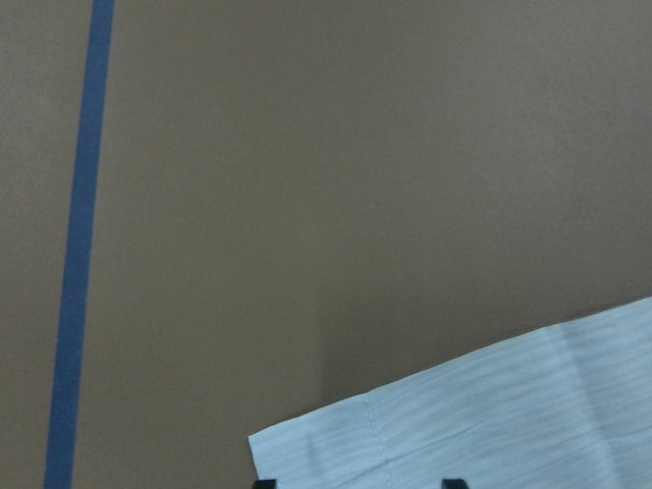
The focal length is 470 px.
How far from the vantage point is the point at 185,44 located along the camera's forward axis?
0.224 meters

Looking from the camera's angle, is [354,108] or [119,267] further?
[354,108]

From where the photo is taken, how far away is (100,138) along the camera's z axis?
20.9 cm

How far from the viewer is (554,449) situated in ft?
0.615

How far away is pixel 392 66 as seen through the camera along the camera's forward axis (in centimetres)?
23.0

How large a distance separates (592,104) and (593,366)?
0.416 feet

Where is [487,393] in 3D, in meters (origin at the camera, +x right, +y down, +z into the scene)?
(0.065, 0.059, 0.192)

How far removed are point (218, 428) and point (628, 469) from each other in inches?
6.41

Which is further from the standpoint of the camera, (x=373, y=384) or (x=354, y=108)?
(x=354, y=108)

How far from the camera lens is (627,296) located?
208 mm

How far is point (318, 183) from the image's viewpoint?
21.1 centimetres

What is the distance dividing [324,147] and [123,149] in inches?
3.49

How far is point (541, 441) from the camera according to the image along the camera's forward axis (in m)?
0.188

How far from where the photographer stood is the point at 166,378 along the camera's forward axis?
0.610ft

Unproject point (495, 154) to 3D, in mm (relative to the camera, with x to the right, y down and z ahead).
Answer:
(79, -43, 222)

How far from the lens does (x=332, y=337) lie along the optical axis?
195 millimetres

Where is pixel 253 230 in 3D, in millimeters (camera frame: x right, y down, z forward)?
(-32, -7, 204)

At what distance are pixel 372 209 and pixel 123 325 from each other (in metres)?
0.114

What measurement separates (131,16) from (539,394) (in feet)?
0.820

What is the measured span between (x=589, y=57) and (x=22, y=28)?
0.908 ft
